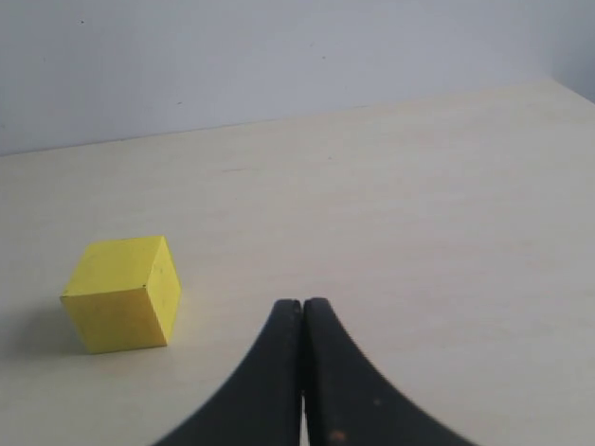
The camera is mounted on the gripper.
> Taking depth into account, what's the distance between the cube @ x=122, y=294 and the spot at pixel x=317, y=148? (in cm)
Estimated: 32 centimetres.
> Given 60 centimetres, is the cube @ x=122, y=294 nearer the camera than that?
Yes.
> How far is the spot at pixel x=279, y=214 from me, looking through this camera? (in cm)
46 centimetres or so.
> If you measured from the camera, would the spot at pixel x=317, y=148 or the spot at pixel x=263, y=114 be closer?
The spot at pixel x=317, y=148, by the look of it.
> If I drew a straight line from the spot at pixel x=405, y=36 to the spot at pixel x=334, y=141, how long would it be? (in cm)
I get 18 centimetres.
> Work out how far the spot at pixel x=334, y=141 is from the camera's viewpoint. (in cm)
I'd estimate 57 centimetres.
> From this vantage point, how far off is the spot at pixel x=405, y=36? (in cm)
61 centimetres.
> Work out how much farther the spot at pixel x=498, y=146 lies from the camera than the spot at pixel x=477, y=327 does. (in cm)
The gap is 20 centimetres.
